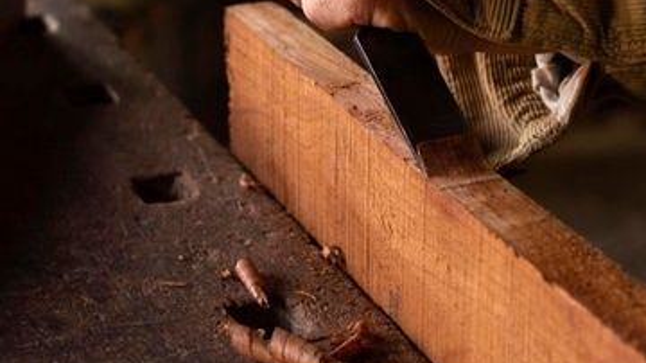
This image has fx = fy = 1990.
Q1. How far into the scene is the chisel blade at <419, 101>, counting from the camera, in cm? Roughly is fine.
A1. 95

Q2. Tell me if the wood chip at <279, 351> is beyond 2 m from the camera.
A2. no

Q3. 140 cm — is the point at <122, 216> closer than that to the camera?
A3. yes

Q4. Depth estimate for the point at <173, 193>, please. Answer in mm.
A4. 1079

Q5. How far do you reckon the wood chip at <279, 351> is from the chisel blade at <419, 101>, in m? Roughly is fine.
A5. 0.13

